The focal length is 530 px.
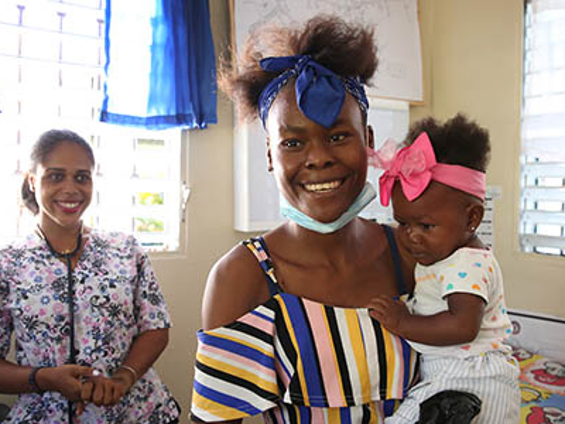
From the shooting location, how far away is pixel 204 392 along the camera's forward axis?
1.16 metres

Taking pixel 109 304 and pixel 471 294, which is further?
pixel 109 304

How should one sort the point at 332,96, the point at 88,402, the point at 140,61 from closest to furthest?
1. the point at 332,96
2. the point at 88,402
3. the point at 140,61

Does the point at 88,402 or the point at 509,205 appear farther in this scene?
the point at 509,205

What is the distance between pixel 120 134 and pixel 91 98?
0.24 meters

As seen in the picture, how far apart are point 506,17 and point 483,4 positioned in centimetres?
21

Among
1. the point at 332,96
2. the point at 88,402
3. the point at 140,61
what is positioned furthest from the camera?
the point at 140,61

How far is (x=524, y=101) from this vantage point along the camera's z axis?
120 inches

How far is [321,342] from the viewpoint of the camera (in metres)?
1.18

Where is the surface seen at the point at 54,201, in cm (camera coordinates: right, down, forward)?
(-90, -4, 216)

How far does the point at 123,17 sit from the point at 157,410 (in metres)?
1.93

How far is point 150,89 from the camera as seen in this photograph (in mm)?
2846

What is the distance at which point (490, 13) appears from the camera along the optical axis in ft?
10.7

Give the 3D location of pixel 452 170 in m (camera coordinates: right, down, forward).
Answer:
(0.45, -0.11, 1.38)

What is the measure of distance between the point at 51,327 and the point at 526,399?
6.68 ft

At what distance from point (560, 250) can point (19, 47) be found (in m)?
3.05

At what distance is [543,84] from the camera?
2890 mm

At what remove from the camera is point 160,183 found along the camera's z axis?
307 cm

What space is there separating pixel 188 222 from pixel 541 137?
2063 mm

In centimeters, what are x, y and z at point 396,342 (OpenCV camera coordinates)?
(27, 31, 124)

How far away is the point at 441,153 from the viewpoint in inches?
55.7

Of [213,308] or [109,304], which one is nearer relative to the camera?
[213,308]

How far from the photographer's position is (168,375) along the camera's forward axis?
3067 mm
